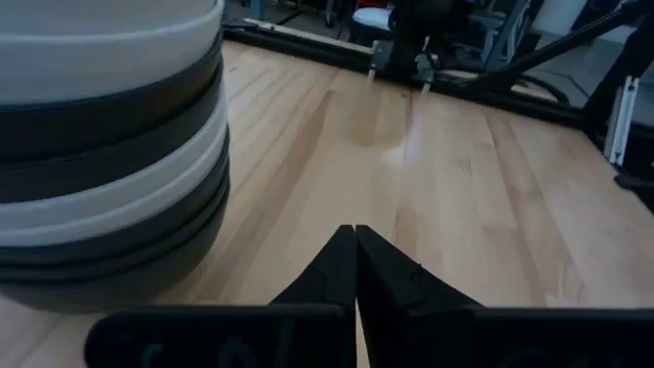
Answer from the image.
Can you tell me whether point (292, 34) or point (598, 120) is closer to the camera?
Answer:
point (598, 120)
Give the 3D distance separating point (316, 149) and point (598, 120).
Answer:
580 millimeters
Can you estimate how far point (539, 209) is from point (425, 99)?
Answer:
298 millimeters
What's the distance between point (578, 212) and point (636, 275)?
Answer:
96 millimeters
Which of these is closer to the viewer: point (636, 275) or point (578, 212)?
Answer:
point (636, 275)
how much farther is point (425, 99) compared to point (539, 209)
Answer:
214 millimeters
